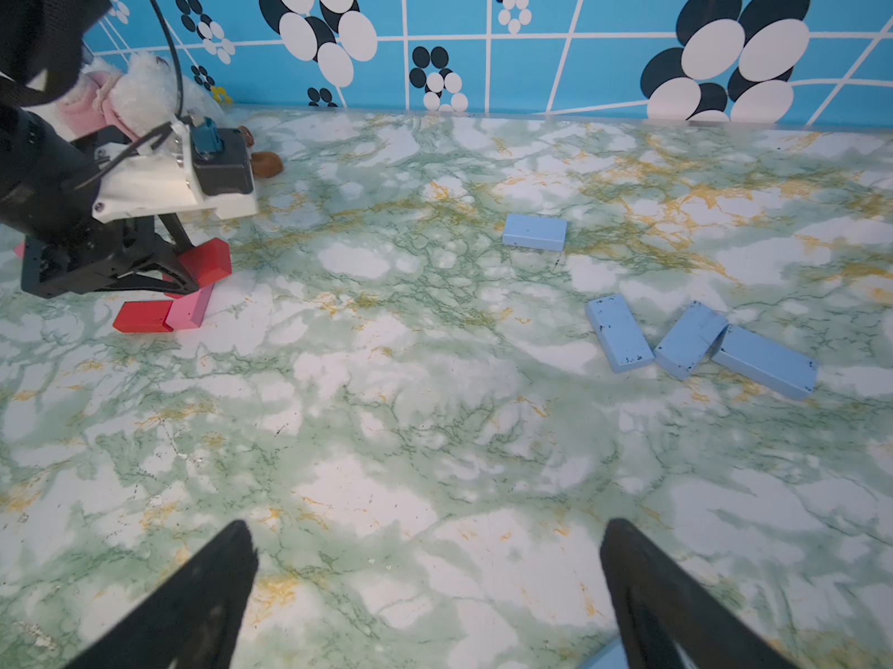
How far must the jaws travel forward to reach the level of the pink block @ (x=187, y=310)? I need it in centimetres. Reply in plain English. 28.7 cm along the approach axis.
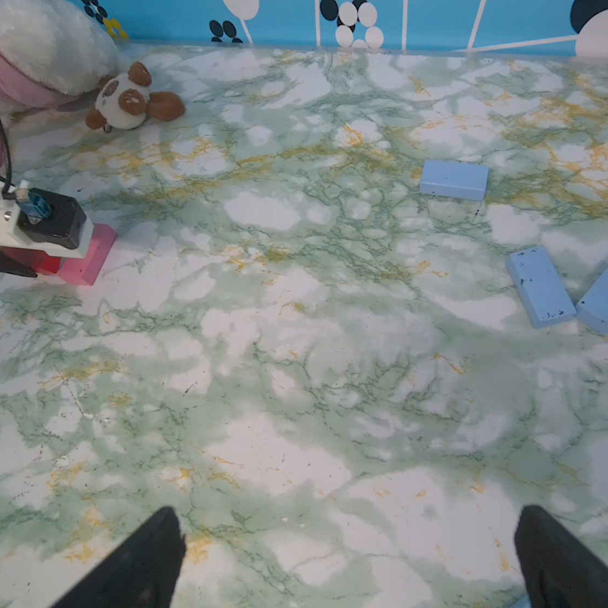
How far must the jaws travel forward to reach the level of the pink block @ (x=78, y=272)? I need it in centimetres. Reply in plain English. 26.4 cm along the approach axis.
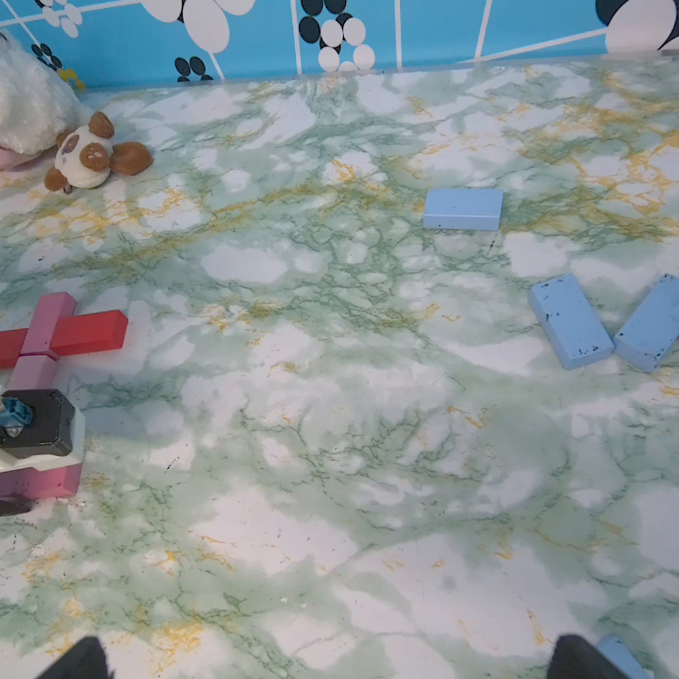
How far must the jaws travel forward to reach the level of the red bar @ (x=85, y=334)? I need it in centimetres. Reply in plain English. 31.2 cm along the approach axis.
